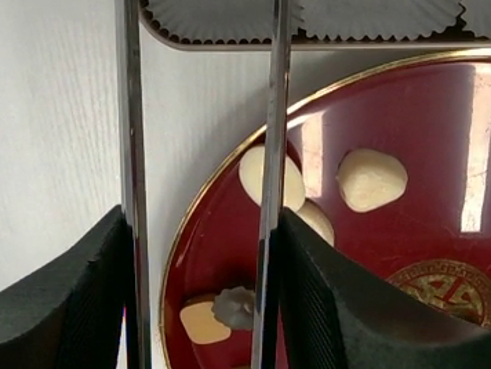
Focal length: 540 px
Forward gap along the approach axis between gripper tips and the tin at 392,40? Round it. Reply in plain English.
Ignoring sideways offset, the tin at 392,40 is ahead of the fingertips along the tool axis by 10 centimetres.
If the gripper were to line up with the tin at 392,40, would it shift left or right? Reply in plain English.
The tin at 392,40 is positioned to the gripper's right.
